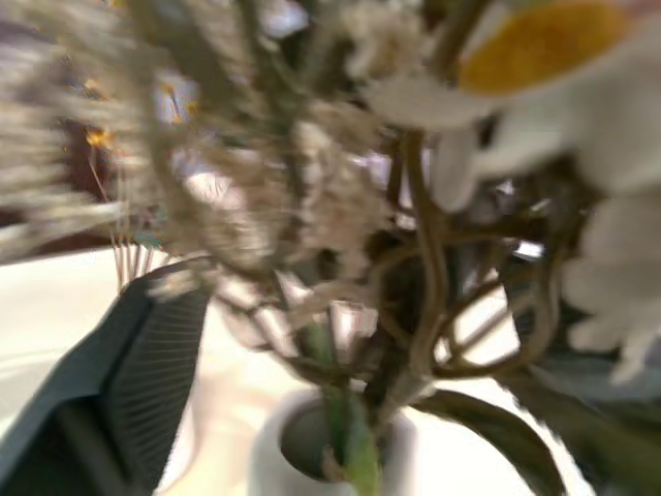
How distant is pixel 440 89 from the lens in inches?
2.25

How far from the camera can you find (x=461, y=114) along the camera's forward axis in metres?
0.056

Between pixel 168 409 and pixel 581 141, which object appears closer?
pixel 581 141

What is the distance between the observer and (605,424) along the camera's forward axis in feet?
0.207

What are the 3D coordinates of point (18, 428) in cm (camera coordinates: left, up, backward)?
(4.0, -2.4, -5.3)

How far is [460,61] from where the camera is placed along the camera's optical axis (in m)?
0.055

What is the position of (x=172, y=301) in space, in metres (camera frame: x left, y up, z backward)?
(0.027, -0.010, -0.074)

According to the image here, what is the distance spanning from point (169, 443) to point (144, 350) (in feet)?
0.067

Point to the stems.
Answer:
[346,435]

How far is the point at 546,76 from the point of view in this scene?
0.160ft

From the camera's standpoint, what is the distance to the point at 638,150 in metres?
0.046

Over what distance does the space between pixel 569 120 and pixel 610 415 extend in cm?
4.6

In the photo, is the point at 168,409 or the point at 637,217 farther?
the point at 168,409

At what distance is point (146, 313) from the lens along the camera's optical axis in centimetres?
6.8

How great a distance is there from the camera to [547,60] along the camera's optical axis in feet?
0.157
